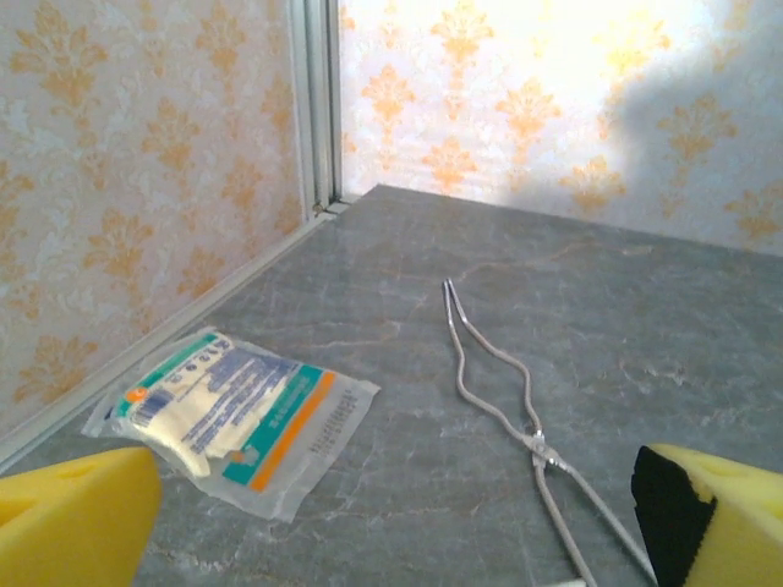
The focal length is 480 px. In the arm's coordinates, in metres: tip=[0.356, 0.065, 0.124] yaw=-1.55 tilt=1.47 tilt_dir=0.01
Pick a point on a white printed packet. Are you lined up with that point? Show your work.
White printed packet: at (253, 422)
Where the gripper would land if lowered straight down: below the image
Gap right in the image ≈ -0.067 m
Gap up in the image ≈ 0.115 m
Image right, in the arm's axes = (cos(yaw), sin(yaw)) = (cos(-1.55), sin(-1.55)) = (0.021, -1.000)
Image up, in the arm's axes = (-sin(yaw), cos(yaw)) = (1.000, 0.021)
Move = gap right × image right + gap up × image up = -0.067 × (0.021, -1.000) + 0.115 × (1.000, 0.021) = (0.114, 0.069) m
Goal = tip + move = (0.356, 0.065) + (0.114, 0.069) = (0.470, 0.134) m
Length of the move = √(0.114² + 0.069²) = 0.133 m
Lined up (within 0.02 m)? 0.133 ≥ 0.02, so no
